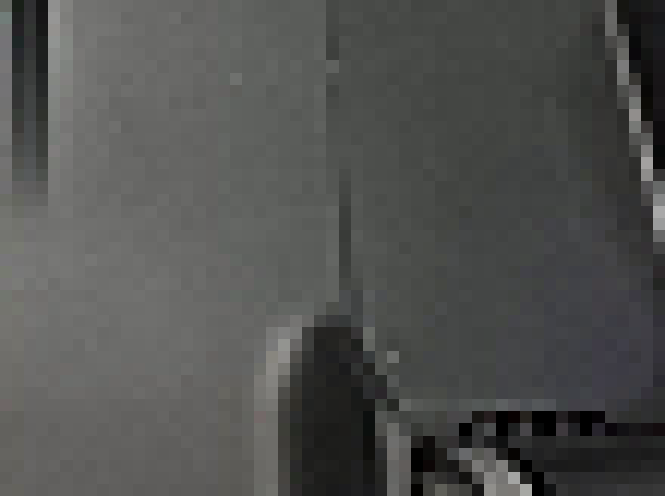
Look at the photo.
- How far is the surface at (163, 211) located from the surface at (6, 90)?
- 3.2 inches
- How far is the surface at (646, 42) located from the surface at (296, 320)?
- 10.2 inches
- How far is the surface at (54, 223) located from the surface at (538, 54)?
- 11.0 inches
- Which one is closer up, the surface at (54, 223) or the surface at (538, 54)?
- the surface at (54, 223)
- Please determine whether the surface at (6, 90) is closer to the camera than the surface at (646, 42).
- yes
- Range to the surface at (163, 211)?
- 17.7 inches
- which of the surface at (296, 320) and the surface at (586, 102) does the camera see from farther away
- the surface at (586, 102)
